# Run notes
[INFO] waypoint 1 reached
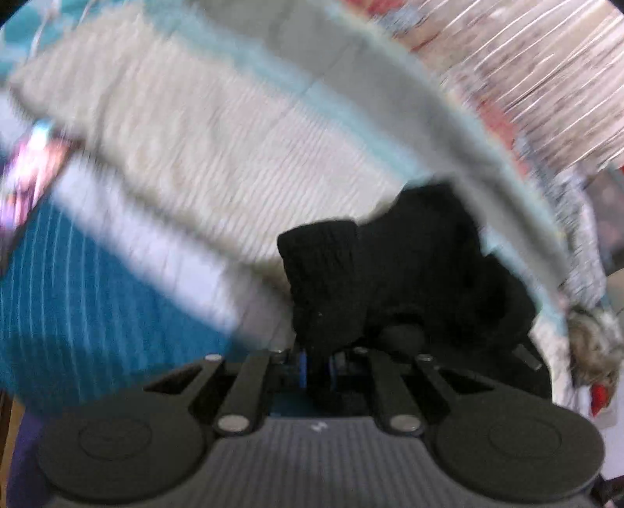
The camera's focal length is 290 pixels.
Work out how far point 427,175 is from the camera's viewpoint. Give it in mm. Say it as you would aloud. four hundred ninety-five millimetres
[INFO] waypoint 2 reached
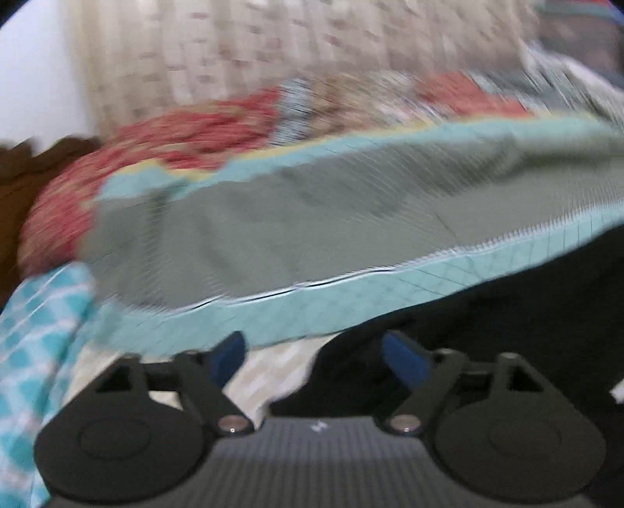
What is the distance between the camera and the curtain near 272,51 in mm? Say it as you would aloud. eight hundred twenty-nine millimetres
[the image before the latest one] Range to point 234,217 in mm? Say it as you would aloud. two hundred twenty-nine millimetres
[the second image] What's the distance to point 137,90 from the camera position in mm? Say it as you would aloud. eight hundred twenty-four millimetres
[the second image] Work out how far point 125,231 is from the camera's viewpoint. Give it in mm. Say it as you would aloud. four hundred fifty-nine millimetres
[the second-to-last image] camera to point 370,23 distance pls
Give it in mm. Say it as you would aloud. five hundred eighty-eight millimetres
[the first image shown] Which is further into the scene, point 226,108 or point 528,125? point 528,125
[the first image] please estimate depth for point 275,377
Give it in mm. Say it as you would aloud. ninety-two millimetres
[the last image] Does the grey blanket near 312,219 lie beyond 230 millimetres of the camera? yes
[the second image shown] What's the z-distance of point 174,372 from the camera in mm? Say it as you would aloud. eighty-three millimetres
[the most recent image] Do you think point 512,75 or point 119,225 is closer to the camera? point 119,225
